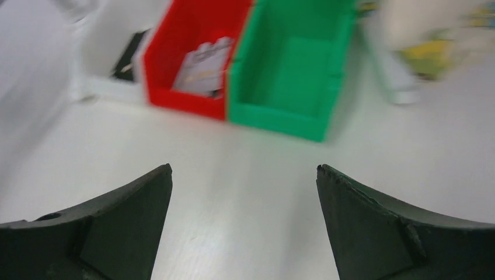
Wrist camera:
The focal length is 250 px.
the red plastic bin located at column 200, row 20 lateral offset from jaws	left: 7.0 cm
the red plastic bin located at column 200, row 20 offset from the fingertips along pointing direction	31.3 cm
